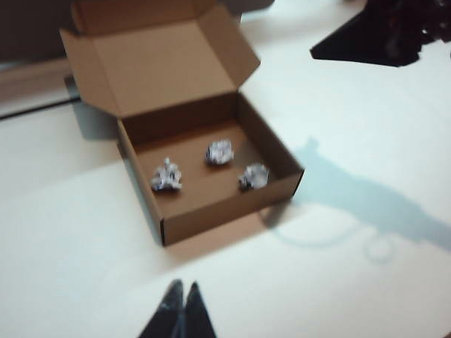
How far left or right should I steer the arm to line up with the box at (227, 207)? 1.8 centimetres to the right
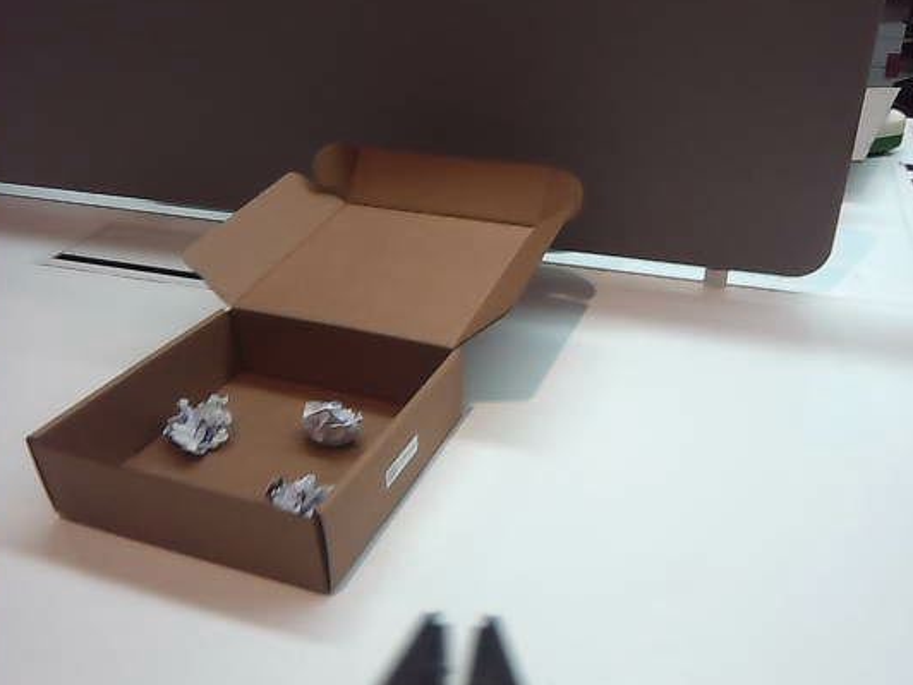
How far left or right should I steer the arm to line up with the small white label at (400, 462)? 8.6 centimetres to the left
